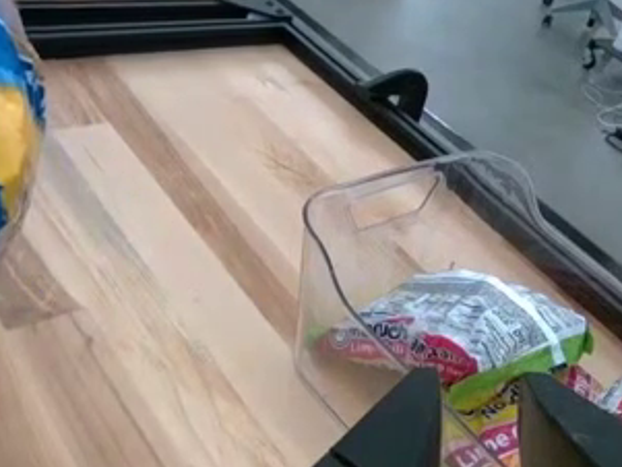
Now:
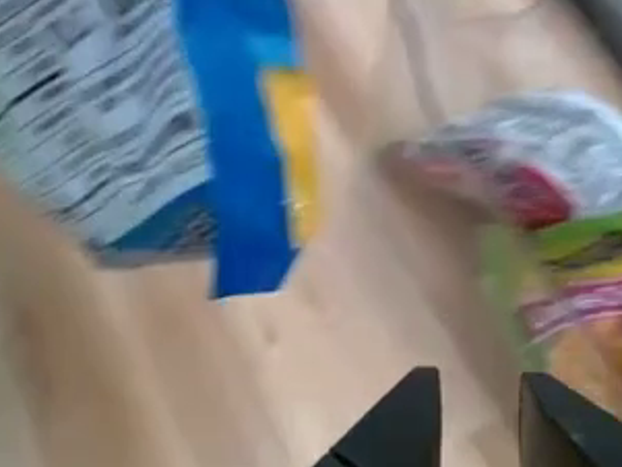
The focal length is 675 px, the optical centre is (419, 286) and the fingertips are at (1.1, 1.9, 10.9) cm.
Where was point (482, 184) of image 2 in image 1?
[400, 356]
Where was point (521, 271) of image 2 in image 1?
[444, 423]
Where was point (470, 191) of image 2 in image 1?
[391, 362]
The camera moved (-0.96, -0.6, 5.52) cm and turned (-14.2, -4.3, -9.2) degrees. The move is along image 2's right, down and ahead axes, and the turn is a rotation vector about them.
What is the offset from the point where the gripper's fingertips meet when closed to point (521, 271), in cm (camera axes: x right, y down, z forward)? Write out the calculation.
Same point in image 1: (444, 423)
Lens distortion: small
Without the rotation = (444, 423) rotated by (14.2, 4.3, 9.2) degrees = (485, 261)
Shift in x = 485 − 521 = -36 px
Pixels from centre = 485 − 419 = 66 px
Depth = (focal length × move right − pixels from centre × move ahead) ÷ shift = (675 × (-0.96) − 66 × 5.52) ÷ (-36) = (-648 − 364.32) ÷ (-36) = -1012.32 ÷ (-36) = 28.1 cm
Right of the camera = (x − centre x) × depth ÷ focal length = (521 − 419) × 28.1 ÷ 675 = 4.2 cm
Down from the camera = (y − centre y) × depth ÷ focal length = (271 − 286) × 28.1 ÷ 675 = -0.6 cm
From the fingertips = (right, down, depth) − fingertips = (4.2, -0.6, 28.1) − (1.1, 1.9, 10.9) = (3.1, -2.5, 17.2) cm
If I closed now, would that point be between the fingertips? no
